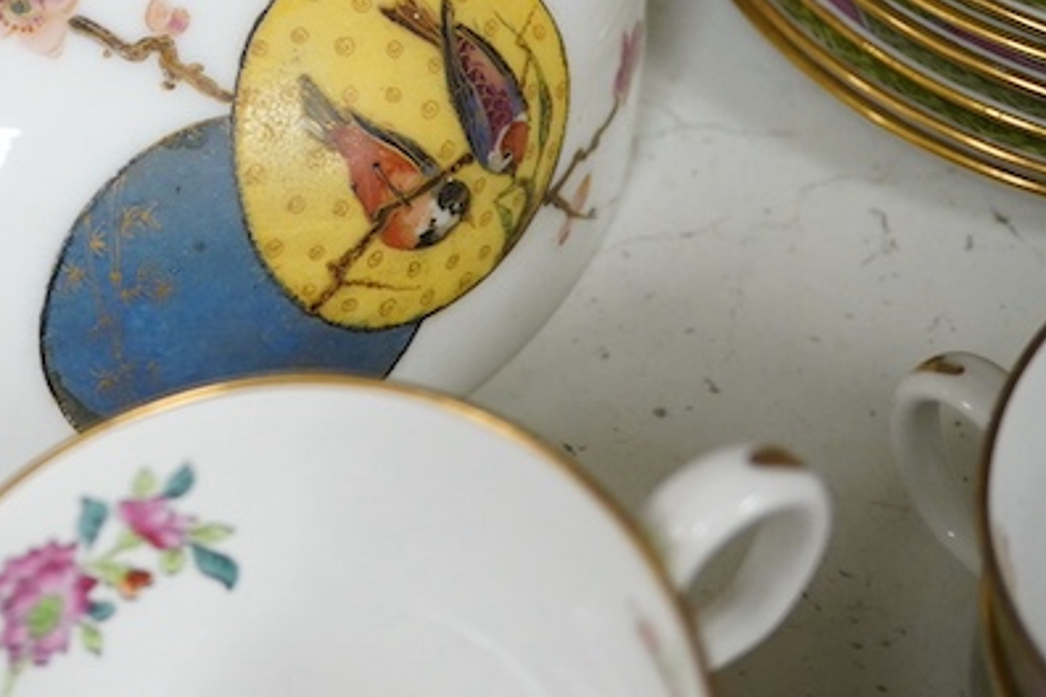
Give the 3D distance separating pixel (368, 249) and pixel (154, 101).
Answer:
40 millimeters
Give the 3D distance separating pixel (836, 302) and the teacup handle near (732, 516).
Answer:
154 millimeters
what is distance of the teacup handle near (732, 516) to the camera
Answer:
462 millimeters
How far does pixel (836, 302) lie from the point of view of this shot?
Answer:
610 millimeters
